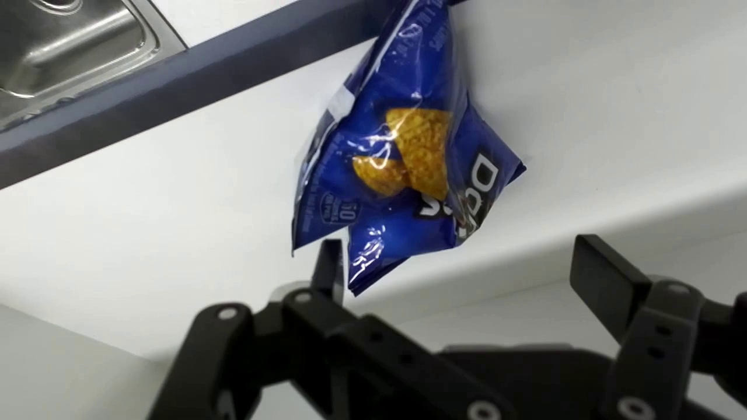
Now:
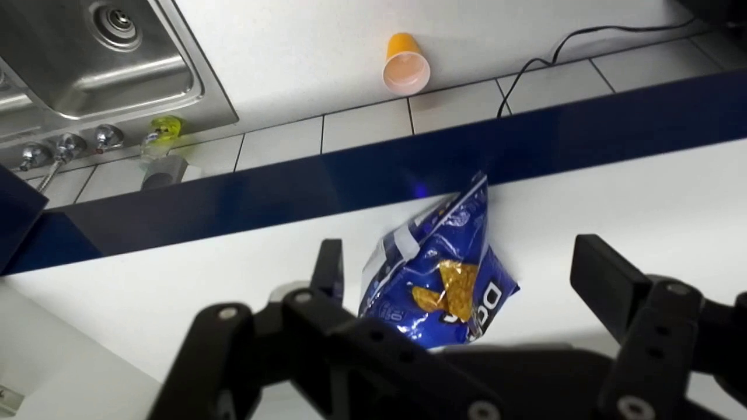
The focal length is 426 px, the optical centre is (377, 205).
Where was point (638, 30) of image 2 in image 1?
out of view
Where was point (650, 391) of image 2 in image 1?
on the gripper
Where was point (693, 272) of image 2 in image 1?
out of view
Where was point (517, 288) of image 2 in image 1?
[521, 167]
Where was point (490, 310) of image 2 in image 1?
[484, 194]
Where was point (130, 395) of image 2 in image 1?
[91, 372]
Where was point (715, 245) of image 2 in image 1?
out of view
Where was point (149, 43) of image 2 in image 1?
[92, 1]
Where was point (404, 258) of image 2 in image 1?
[335, 119]
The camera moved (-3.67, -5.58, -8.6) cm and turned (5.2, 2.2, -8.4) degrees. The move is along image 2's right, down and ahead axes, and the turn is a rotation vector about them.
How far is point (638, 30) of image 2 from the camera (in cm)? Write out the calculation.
Match in image 1: out of view, so can't triangulate
Depth ≈ 89.7 cm
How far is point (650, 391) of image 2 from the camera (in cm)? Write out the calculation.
Match in image 1: it moves with the camera, so can't triangulate
Depth ≈ 7.2 cm
